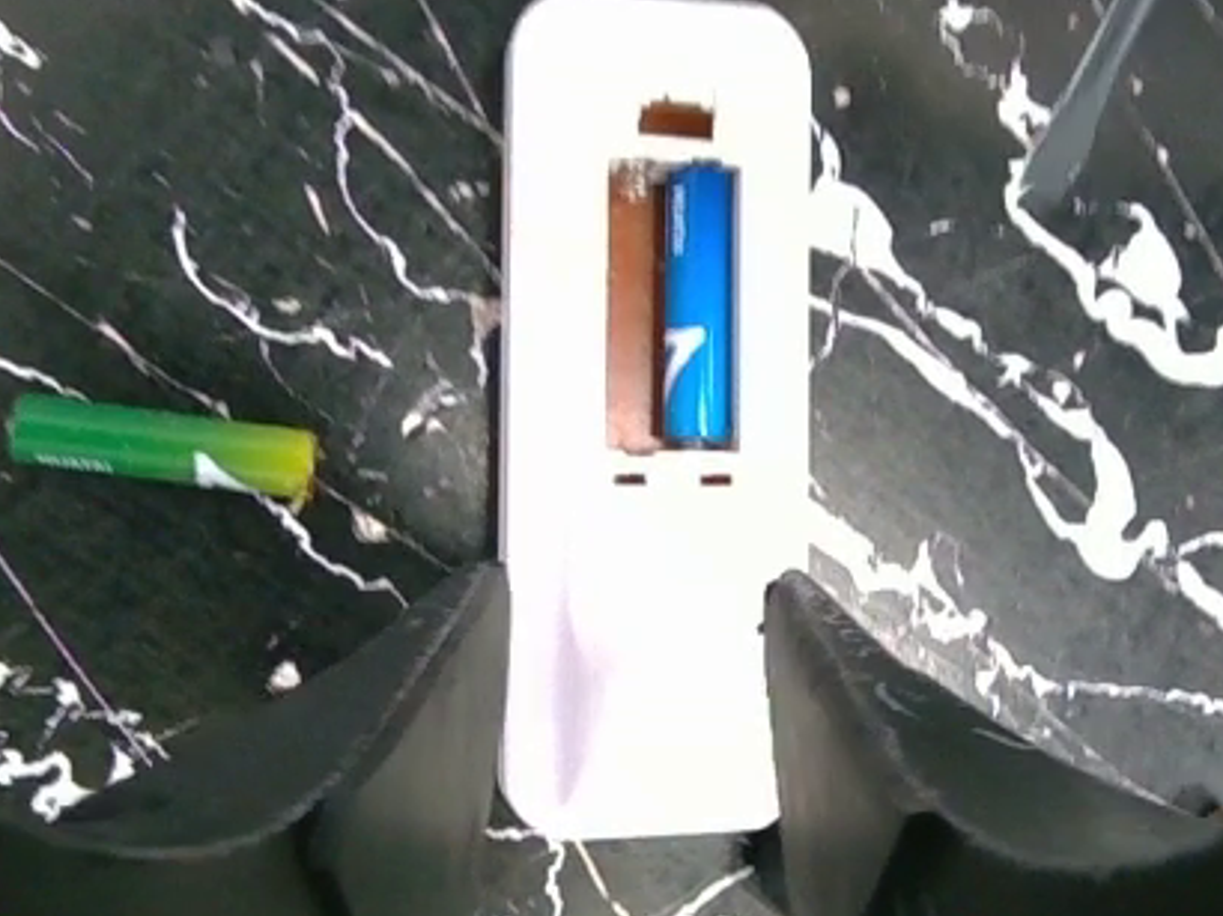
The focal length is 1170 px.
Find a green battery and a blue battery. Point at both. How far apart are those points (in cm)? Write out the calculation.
Green battery: pixel (165, 446), depth ≈ 17.3 cm
Blue battery: pixel (696, 302), depth ≈ 18.2 cm
Offset across the image ≈ 8.3 cm
Depth offset = 18.2 − 17.3 = 0.9 cm
Distance = √(offset across the image² + depth offset²) = √(8.3² + 0.9²) = 8.3 cm
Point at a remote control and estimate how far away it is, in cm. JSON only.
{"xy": [657, 407], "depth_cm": 18.3}
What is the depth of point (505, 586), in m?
0.141
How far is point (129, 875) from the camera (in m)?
0.044
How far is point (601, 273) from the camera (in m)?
0.181
